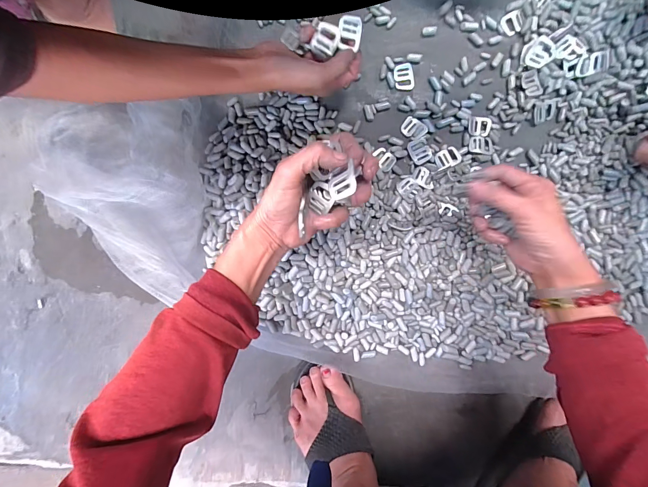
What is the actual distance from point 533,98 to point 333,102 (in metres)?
0.274

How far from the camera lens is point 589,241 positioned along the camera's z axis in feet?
1.400

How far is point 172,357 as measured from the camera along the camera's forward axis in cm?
24.3

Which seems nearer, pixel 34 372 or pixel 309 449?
pixel 309 449

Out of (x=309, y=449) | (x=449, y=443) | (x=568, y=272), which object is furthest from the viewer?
(x=449, y=443)

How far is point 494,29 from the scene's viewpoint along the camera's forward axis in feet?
1.405

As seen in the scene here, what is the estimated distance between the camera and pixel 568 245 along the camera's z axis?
283 millimetres

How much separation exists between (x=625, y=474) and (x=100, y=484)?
36.4cm

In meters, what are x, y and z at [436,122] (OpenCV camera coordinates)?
(0.157, -0.168, 0.440)

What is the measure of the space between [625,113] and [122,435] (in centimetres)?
63.5

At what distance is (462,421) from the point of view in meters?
0.456

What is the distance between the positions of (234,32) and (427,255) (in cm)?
40.2

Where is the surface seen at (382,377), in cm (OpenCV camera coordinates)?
(8.4, 19.2, 45.2)

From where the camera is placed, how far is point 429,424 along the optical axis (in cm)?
46.0

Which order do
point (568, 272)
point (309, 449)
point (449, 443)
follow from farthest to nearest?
point (449, 443) > point (309, 449) > point (568, 272)

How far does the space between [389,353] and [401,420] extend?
10.4 cm

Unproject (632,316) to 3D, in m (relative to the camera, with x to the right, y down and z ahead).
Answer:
(0.428, 0.101, 0.438)

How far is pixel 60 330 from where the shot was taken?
1.520ft

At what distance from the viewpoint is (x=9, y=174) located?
1.496 feet

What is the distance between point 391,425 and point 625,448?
275 millimetres

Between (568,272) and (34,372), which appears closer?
(568,272)

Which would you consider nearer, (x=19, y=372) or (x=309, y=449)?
(x=309, y=449)

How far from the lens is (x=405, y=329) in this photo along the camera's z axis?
0.435 m
